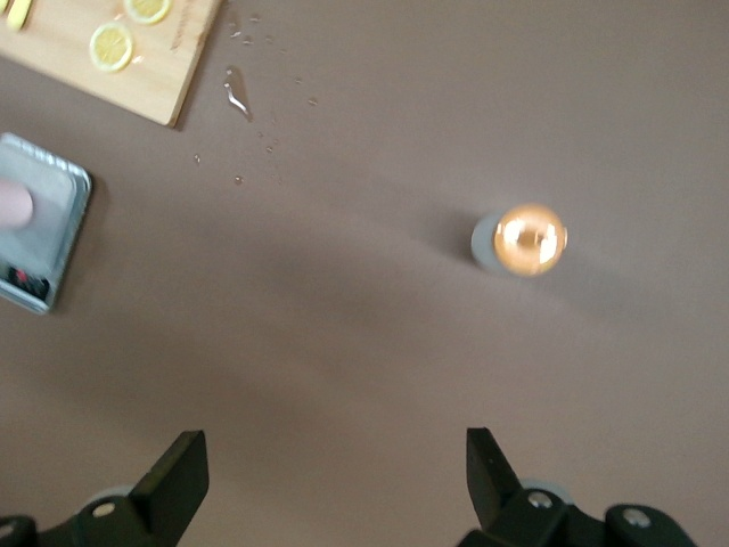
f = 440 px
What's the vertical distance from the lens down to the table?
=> 520 millimetres
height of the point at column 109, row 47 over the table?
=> 19 millimetres
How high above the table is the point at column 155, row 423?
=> 0 millimetres
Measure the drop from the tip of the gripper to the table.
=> 365 millimetres
